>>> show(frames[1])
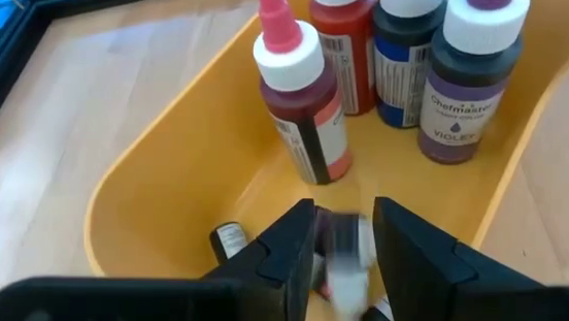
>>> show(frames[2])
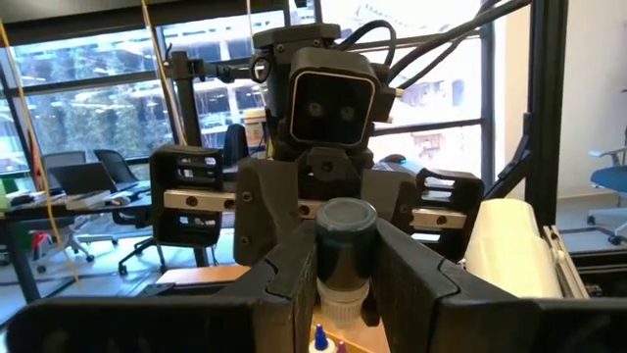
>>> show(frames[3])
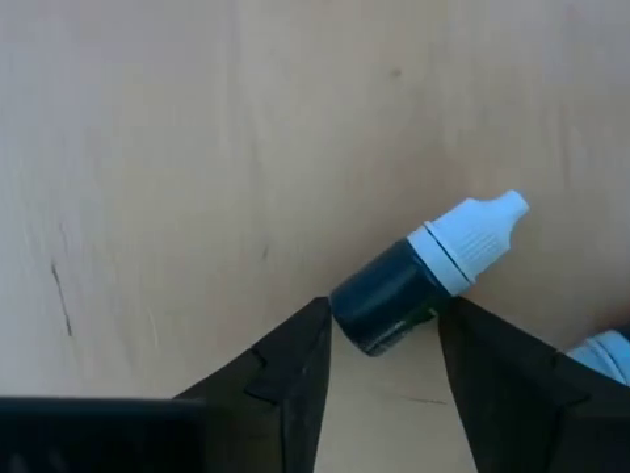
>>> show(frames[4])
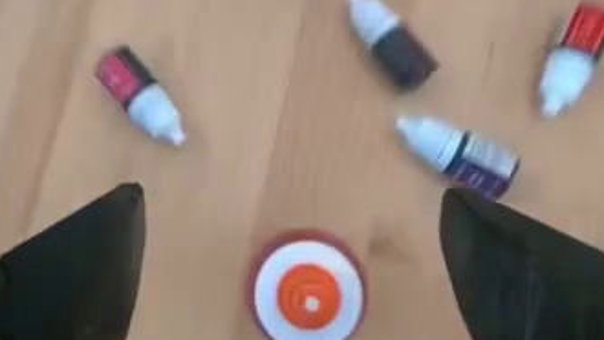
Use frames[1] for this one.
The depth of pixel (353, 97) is 0.20 m.
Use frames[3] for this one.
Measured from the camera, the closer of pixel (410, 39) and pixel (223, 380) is pixel (223, 380).
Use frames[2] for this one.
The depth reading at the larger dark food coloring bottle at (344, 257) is 0.09 m.
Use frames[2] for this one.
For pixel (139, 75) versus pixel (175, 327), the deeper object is pixel (139, 75).
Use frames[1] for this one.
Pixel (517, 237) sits 0.16 m from the camera.
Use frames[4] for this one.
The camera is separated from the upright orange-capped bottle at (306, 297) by 0.24 m.
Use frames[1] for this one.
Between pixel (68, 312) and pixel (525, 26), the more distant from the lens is pixel (525, 26).
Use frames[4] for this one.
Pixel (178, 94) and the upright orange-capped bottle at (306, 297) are 0.10 m apart.
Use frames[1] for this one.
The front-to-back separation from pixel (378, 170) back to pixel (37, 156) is 0.09 m.
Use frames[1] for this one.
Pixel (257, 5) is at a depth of 0.31 m.
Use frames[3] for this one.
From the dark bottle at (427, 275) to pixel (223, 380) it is 0.04 m.
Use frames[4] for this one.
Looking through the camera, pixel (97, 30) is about 0.26 m away.
